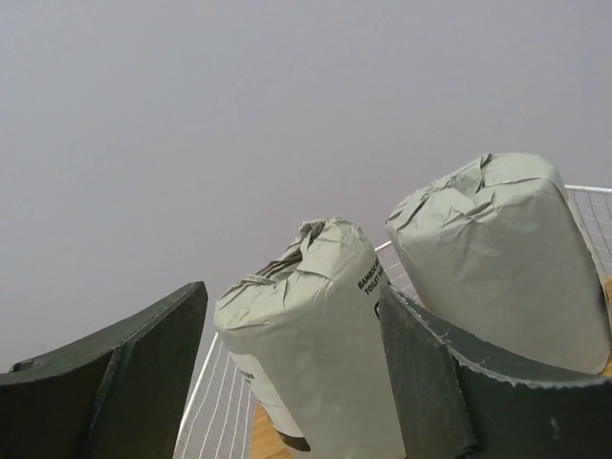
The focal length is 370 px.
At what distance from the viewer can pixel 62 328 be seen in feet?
1.37

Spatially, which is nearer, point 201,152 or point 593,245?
point 593,245

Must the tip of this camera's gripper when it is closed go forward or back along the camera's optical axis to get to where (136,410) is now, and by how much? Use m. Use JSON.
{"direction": "back", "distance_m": 0.060}

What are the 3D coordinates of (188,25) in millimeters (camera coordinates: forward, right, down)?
(347, -116, -195)

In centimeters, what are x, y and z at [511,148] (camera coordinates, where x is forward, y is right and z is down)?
(37.8, 20.3, -8.6)

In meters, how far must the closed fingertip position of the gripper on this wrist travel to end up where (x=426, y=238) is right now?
0.08

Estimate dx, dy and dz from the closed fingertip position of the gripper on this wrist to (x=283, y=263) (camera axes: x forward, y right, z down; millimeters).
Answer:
(98, -11, -4)

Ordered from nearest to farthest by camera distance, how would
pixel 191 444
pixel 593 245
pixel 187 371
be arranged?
pixel 187 371 → pixel 191 444 → pixel 593 245

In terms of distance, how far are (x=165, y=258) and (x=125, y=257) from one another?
0.144 feet

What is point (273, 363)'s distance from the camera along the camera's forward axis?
0.637 feet

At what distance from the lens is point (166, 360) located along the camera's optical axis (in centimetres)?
10.7

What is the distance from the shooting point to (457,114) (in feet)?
1.21

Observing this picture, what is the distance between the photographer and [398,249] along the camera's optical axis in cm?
21.8

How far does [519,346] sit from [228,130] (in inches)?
12.12

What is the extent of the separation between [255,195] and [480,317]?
0.838ft

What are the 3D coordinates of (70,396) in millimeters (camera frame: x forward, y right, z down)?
(63, -42, 28)

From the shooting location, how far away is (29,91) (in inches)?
14.03

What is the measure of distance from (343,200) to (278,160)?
7.8 centimetres

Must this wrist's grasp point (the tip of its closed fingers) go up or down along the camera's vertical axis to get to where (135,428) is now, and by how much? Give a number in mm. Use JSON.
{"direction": "down", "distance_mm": 22}

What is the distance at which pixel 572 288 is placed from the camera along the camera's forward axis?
18.2 cm

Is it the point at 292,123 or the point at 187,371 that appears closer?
the point at 187,371

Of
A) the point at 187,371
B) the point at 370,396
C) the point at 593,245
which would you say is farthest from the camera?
the point at 593,245

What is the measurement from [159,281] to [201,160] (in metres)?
0.14

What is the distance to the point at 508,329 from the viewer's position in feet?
0.62

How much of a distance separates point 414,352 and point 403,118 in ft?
1.03

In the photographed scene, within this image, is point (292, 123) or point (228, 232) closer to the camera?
point (292, 123)

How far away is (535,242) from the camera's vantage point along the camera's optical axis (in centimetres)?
17.4
